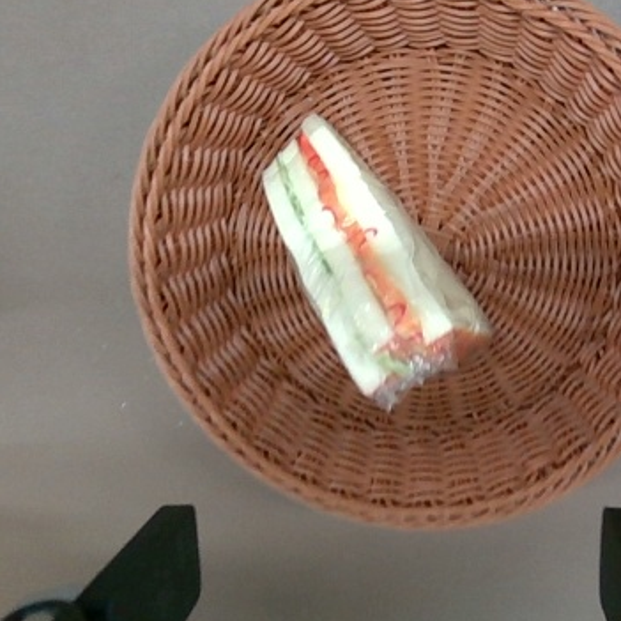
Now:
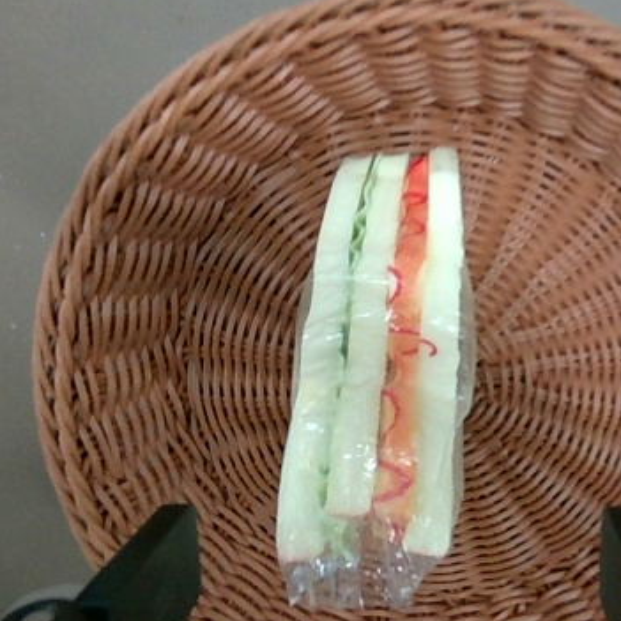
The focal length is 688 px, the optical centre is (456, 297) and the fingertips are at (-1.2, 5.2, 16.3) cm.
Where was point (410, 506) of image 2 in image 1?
[414, 314]
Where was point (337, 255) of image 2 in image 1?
[292, 226]
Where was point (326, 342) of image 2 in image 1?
[315, 273]
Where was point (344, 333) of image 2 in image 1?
[322, 261]
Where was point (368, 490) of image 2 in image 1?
[387, 326]
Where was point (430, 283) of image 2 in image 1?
[347, 196]
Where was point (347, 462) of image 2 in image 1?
[366, 321]
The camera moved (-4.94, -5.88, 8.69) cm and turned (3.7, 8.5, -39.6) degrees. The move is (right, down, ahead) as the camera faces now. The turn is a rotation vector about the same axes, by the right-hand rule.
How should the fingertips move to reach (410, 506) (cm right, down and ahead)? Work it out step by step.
Match in image 1: (414, 314)
Lens distortion: small
Without the rotation = (414, 314) rotated by (-3.7, -8.5, 39.6) degrees = (301, 290)
Shift in y = 290 - 506 = -216 px
Pixels from centre = 290 - 297 = -7 px
Depth = (focal length × move down - pixels from centre × move ahead) / shift = (688 × (-5.88) - (-7) × 8.69) / (-216) = (-4045.44 - (-60.83)) / (-216) = -3984.61 / (-216) = 18.4 cm
Right of the camera = (x - centre x) × depth / focal length = (410 - 456) × 18.4 / 688 = -1.2 cm
Down from the camera = (y - centre y) × depth / focal length = (506 - 297) × 18.4 / 688 = 5.6 cm
From the fingertips = (right, down, depth) - fingertips = (-1.2, 5.6, 18.4) - (-1.2, 5.2, 16.3) = (0.0, 0.4, 2.1) cm
Would the fingertips close on that exact spot? no
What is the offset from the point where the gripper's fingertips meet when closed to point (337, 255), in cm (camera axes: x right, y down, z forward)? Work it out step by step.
Match in image 1: (292, 226)
Lens distortion: small
Without the rotation = (292, 226) rotated by (-3.7, -8.5, 39.6) degrees = (262, 140)
Shift in y = 140 - 255 = -115 px
Pixels from centre = 140 - 297 = -157 px
Depth = (focal length × move down - pixels from centre × move ahead) / shift = (688 × (-5.88) - (-157) × 8.69) / (-115) = (-4045.44 - (-1364.33)) / (-115) = -2681.11 / (-115) = 23.3 cm
Right of the camera = (x - centre x) × depth / focal length = (337 - 456) × 23.3 / 688 = -4.0 cm
Down from the camera = (y - centre y) × depth / focal length = (255 - 297) × 23.3 / 688 = -1.4 cm
From the fingertips = (right, down, depth) - fingertips = (-4.0, -1.4, 23.3) - (-1.2, 5.2, 16.3) = (-2.8, -6.6, 7.0) cm
Would the fingertips close on that exact spot? no
